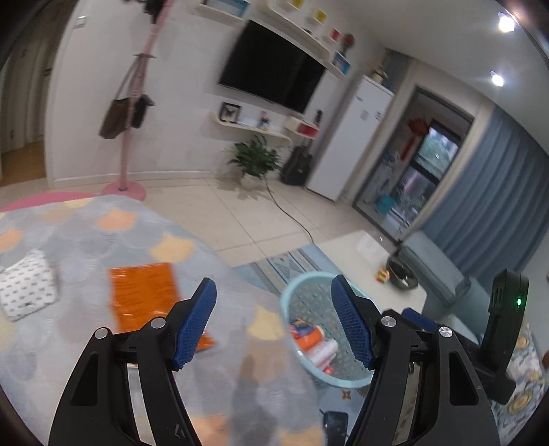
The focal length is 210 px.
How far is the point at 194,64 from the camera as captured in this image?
114.5 cm

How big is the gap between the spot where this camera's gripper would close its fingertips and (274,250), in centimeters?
139.9

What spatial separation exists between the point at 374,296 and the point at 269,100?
1.805 metres

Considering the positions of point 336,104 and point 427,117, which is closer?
point 336,104

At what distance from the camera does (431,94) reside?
6.196 ft

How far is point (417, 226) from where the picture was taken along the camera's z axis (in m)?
2.272

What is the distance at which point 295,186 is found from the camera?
2700mm

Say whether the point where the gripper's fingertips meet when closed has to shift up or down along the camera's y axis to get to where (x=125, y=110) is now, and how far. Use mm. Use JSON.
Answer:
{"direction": "up", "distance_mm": 741}

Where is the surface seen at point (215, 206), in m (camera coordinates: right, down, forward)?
(-0.478, -0.172, 1.659)

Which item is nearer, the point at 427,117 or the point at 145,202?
the point at 145,202

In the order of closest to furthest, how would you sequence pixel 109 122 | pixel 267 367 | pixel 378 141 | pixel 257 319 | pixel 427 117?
1. pixel 267 367
2. pixel 257 319
3. pixel 109 122
4. pixel 378 141
5. pixel 427 117

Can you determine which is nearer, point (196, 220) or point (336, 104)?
point (196, 220)

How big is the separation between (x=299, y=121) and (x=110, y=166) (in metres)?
1.858

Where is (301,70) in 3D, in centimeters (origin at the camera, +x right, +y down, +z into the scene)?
(26.2, -153.8, 164.2)

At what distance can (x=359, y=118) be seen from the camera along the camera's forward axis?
7.082 feet

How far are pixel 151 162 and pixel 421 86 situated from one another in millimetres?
3416

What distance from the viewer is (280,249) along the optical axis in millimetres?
1568

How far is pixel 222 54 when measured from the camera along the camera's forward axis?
1.198 meters

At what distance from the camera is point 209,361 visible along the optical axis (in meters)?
0.157

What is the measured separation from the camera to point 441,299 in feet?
4.181

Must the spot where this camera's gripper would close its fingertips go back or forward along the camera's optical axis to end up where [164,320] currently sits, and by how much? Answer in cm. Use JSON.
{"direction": "back", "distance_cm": 5.9}

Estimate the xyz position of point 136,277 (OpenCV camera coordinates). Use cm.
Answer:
(-13.9, 5.0, 17.6)

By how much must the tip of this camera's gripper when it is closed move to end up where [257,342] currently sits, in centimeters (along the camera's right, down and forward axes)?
(-1.7, 8.2, 6.1)

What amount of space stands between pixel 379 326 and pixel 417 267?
1801 millimetres

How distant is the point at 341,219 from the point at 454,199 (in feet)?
5.048

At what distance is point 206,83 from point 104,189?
113.3cm

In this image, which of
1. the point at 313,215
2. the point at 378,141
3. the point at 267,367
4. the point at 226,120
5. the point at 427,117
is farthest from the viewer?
the point at 427,117
